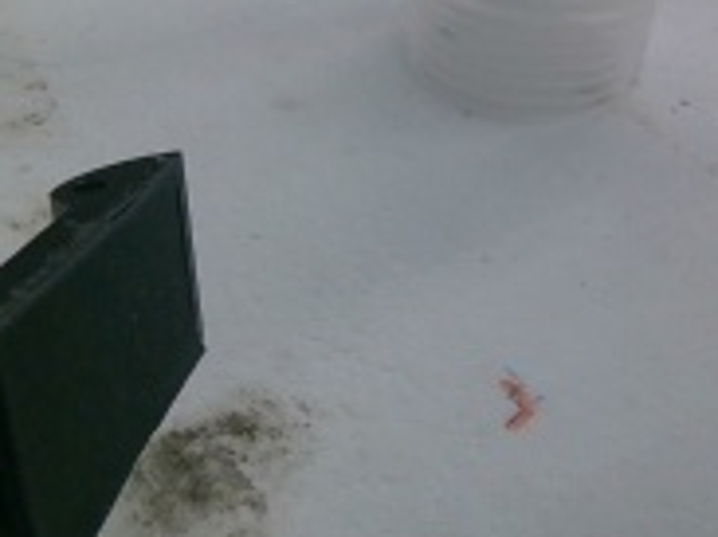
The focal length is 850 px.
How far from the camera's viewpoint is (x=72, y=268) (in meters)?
0.076

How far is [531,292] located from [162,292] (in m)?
0.095

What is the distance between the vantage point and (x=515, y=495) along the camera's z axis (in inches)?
5.36

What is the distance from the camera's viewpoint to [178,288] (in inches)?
3.82

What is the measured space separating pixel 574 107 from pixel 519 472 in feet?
0.367

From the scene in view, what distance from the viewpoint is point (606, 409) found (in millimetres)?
149

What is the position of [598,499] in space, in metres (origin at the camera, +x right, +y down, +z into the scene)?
(0.038, 0.037, 0.135)

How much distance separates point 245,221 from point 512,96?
0.078 metres

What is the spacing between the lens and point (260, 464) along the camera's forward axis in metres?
0.141

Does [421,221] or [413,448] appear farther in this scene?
[421,221]

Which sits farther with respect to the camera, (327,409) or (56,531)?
(327,409)

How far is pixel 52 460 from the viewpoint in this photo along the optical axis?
75mm

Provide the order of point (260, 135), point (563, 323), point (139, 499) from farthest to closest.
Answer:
point (260, 135) > point (563, 323) > point (139, 499)

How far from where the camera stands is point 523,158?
0.675 feet

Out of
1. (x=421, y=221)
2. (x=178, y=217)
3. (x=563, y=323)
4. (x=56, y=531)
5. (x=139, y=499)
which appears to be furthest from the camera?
(x=421, y=221)

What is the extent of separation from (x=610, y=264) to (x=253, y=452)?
84 mm

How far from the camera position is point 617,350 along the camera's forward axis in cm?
15.9

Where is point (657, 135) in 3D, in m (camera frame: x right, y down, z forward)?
(0.079, -0.035, 0.215)

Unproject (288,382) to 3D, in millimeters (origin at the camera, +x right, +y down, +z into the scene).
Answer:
(-12, 19, 154)

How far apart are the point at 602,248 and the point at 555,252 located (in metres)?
0.011

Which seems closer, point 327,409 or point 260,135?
point 327,409

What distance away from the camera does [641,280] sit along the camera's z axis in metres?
0.174

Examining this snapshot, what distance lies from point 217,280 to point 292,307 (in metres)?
0.017
